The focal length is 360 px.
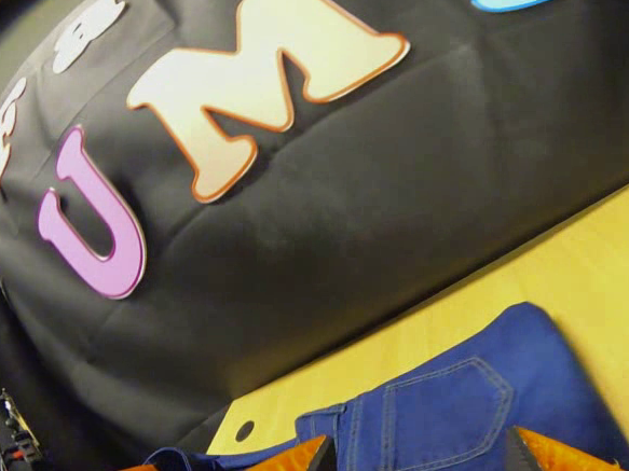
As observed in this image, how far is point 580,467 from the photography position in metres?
0.066

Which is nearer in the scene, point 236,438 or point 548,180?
point 548,180

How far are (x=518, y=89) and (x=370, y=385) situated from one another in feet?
1.436

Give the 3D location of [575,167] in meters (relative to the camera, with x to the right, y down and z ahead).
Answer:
(0.310, -0.114, 0.333)

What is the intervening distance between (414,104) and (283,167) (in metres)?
0.168

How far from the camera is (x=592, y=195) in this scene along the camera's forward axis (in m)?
0.342

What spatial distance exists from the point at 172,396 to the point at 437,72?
0.743 meters

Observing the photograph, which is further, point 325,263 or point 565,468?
point 325,263

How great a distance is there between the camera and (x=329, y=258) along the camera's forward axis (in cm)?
42.2

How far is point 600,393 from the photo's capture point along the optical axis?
16.4 cm

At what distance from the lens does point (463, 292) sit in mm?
409

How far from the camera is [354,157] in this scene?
378mm

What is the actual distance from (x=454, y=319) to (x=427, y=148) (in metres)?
0.232

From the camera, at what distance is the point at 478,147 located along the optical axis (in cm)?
34.8

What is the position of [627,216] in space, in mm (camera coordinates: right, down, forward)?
(381, -49, 302)

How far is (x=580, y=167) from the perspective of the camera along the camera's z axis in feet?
1.088

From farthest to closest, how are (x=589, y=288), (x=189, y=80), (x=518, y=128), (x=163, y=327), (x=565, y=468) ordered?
1. (x=163, y=327)
2. (x=189, y=80)
3. (x=518, y=128)
4. (x=589, y=288)
5. (x=565, y=468)

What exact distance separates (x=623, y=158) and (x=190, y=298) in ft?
2.144

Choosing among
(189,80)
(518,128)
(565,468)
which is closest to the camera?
(565,468)

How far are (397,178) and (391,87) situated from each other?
11.9cm

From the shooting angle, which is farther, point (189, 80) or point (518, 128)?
point (189, 80)

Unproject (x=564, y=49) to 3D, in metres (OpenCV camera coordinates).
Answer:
(0.261, -0.278, 0.276)

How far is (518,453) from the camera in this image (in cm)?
9.1
